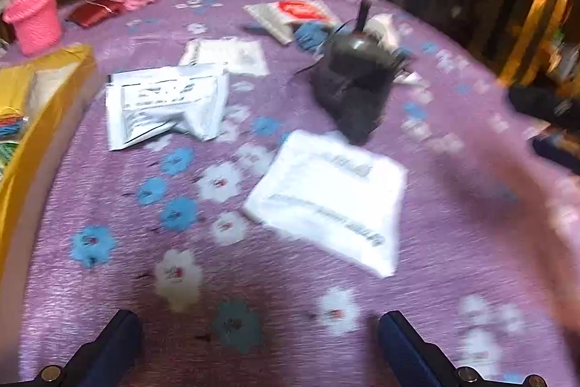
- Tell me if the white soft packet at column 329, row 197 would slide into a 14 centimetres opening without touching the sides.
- Yes
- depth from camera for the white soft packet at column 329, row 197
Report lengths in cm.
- Roughly 14.4 centimetres.
